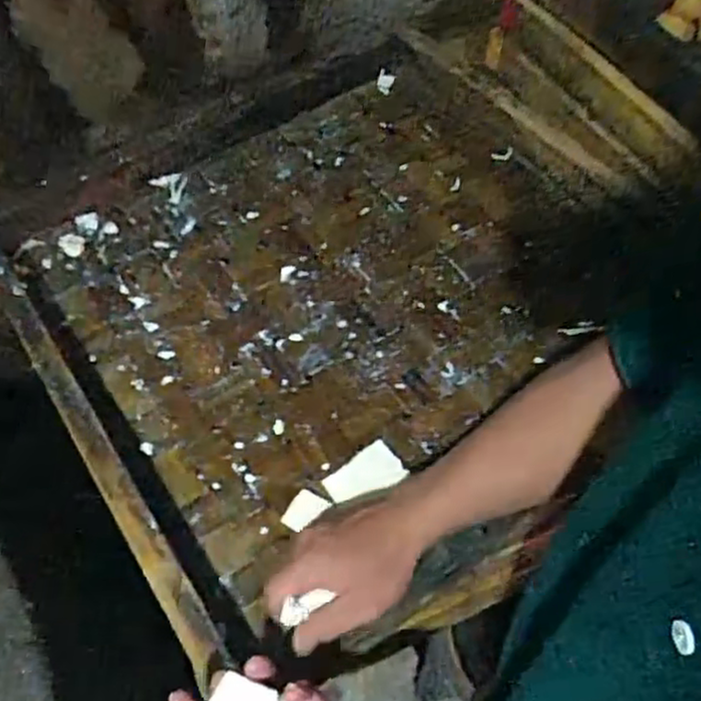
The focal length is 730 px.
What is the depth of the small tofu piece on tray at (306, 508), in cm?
64.0
